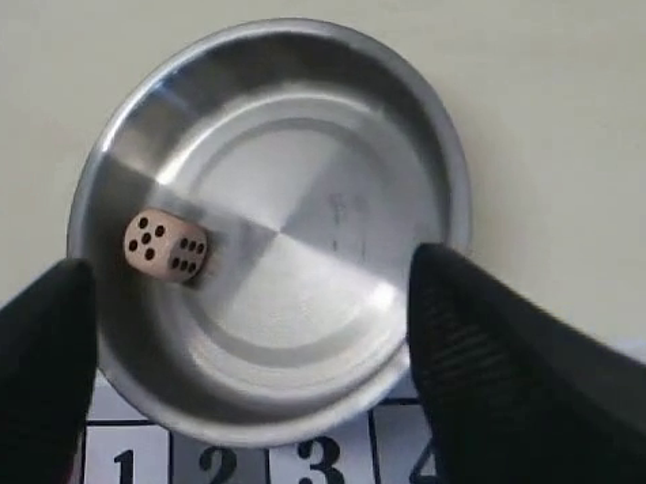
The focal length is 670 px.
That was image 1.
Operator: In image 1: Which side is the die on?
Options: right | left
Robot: left
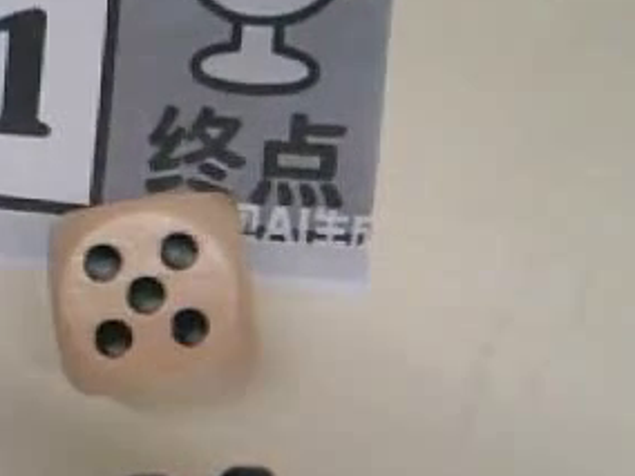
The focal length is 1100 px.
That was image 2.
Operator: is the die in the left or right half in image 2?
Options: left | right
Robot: left
